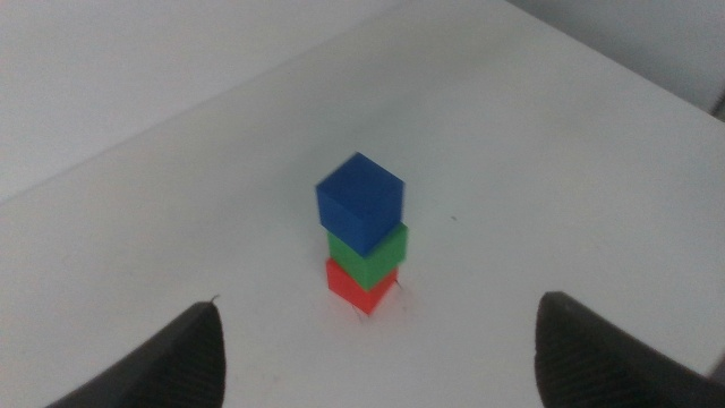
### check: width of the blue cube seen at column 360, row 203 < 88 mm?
Yes.

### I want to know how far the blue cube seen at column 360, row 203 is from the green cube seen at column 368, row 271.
About 72 mm.

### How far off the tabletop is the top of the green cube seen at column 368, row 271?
About 89 mm.

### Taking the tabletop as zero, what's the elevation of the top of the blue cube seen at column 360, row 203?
About 145 mm.

